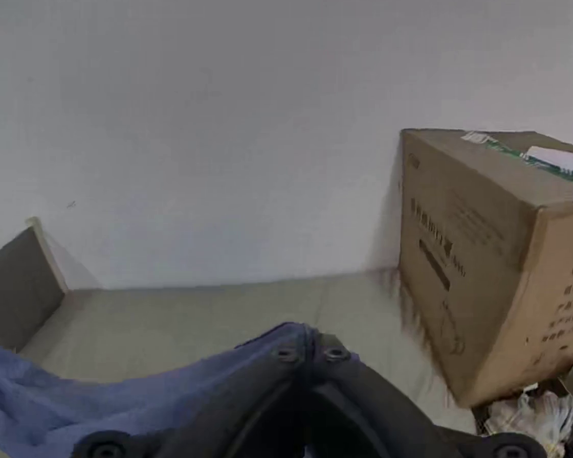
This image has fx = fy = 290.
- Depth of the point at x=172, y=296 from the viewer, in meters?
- 1.044 m or so.
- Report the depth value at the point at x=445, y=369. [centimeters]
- Its depth is about 59.1 cm.
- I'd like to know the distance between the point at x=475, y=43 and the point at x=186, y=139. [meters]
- Somewhere around 0.964 m.
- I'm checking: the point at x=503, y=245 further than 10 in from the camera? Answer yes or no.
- yes
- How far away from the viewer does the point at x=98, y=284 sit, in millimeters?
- 1168 mm from the camera.
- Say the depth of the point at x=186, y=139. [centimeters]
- 85.6 cm or so.
